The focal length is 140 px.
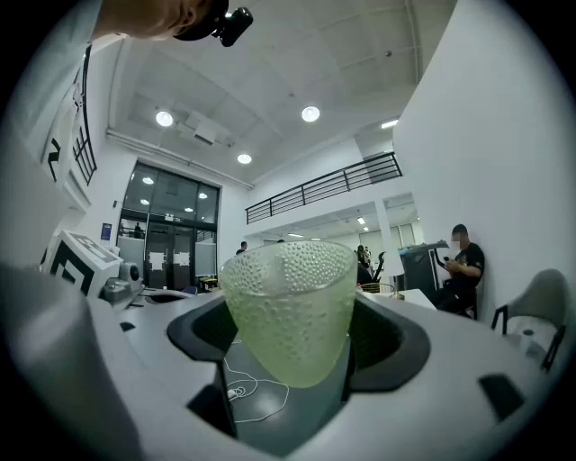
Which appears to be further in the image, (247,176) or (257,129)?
(247,176)

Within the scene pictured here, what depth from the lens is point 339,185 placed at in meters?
3.915

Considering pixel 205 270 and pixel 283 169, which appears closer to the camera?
pixel 205 270

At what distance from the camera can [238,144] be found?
4.821 metres

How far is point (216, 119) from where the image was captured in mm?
3619

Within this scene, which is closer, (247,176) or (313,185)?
(313,185)

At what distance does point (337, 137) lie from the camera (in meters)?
3.986

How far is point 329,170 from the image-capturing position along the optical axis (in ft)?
13.762

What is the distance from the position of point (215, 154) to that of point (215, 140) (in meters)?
1.137

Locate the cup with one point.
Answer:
(290, 305)

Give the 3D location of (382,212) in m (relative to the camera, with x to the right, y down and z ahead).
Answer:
(2.245, -0.392, 3.005)

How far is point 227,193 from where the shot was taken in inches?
221.70

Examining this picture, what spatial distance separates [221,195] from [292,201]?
3130mm

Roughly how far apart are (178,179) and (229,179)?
2180mm

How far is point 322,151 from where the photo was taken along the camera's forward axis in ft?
14.745

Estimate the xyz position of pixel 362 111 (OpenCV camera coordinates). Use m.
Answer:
(2.383, -3.936, 3.437)

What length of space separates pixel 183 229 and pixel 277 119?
5197mm

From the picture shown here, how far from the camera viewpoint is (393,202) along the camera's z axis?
3.385 metres
